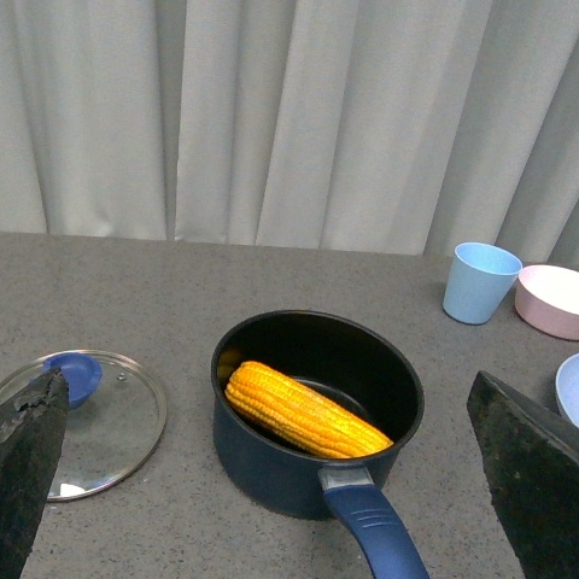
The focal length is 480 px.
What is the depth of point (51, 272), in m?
0.648
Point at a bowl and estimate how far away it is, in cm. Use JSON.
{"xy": [543, 304], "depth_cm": 58.6}
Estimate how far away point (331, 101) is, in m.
0.609
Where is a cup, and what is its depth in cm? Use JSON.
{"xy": [484, 272], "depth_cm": 55.6}
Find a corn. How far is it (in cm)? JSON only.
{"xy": [270, 398], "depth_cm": 39.1}
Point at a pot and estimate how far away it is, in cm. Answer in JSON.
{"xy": [323, 350], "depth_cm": 46.3}
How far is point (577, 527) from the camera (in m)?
0.072
